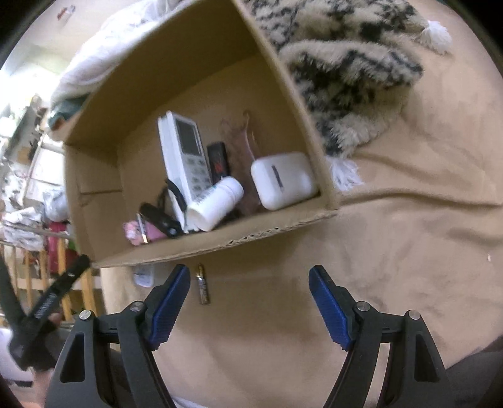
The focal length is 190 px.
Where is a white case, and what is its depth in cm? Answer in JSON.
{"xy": [283, 180], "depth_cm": 14.6}
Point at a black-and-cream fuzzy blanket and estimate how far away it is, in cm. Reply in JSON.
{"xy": [345, 78], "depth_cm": 11.2}
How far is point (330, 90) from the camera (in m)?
0.14
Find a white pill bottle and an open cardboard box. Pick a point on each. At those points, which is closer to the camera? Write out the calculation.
White pill bottle: pixel (217, 202), depth ≈ 15.5 cm
Open cardboard box: pixel (277, 228), depth ≈ 8.6 cm
Depths: 8.6 < 15.5
Answer: open cardboard box
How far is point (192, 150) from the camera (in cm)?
18.2
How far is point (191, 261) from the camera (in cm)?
20.8
